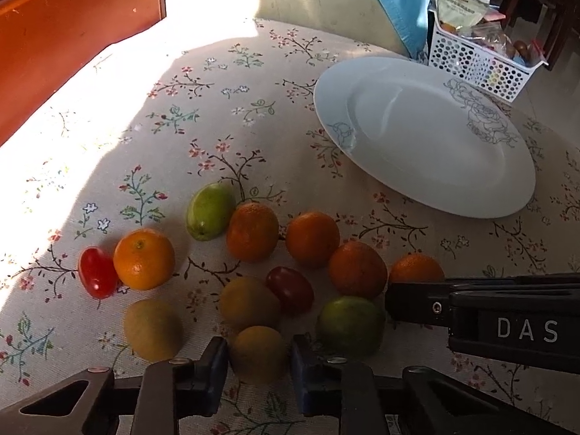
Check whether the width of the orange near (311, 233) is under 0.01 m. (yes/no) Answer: no
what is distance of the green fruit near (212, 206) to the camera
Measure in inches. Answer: roughly 7.9 in
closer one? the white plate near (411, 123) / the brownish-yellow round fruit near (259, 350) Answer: the brownish-yellow round fruit
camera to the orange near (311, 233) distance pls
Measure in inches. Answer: roughly 7.5 in
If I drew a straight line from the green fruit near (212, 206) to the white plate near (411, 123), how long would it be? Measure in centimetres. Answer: roughly 19.5 cm
